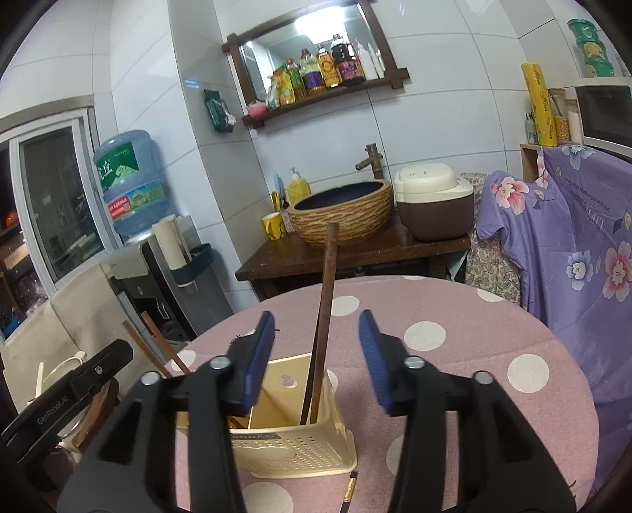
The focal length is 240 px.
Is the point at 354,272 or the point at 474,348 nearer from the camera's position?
the point at 474,348

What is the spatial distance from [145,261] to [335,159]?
87.6 centimetres

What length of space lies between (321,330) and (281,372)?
6.3 centimetres

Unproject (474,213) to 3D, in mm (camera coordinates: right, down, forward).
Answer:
(469, -125, 604)

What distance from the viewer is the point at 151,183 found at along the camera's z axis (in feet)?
2.352

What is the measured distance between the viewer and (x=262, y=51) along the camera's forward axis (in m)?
0.857

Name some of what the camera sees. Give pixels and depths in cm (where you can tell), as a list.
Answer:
- round pink polka-dot table (454, 316): 36.6 cm
- cream perforated utensil holder (292, 446): 14.8 cm
- gold band (350, 489)

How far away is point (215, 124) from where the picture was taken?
2.596 feet

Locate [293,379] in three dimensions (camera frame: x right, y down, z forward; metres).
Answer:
(-0.021, 0.114, 0.202)

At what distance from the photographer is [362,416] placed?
0.861 feet

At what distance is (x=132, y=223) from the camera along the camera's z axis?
695 mm

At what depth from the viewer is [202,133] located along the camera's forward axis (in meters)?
0.755

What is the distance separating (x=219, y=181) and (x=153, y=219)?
297 mm

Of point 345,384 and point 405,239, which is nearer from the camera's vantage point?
point 345,384

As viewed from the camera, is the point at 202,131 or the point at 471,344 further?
the point at 202,131

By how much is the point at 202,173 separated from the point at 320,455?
889 mm

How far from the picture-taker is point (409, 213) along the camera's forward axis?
0.614 metres

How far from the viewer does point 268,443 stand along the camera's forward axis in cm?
14.5
